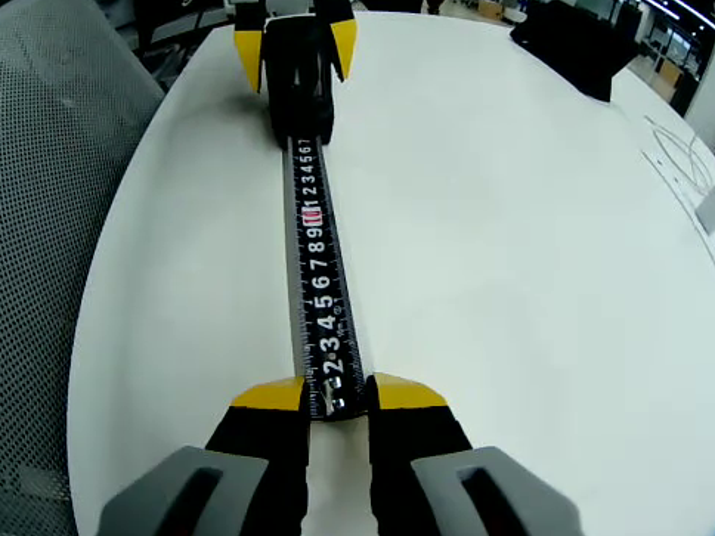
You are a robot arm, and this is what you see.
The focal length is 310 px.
- Measure the width of the tape measure from the image.
- The true width of the tape measure is 0.026 m.
- what is distance of the tape measure to the camera
- As far as I can tell, the tape measure is 0.145 m from the camera.
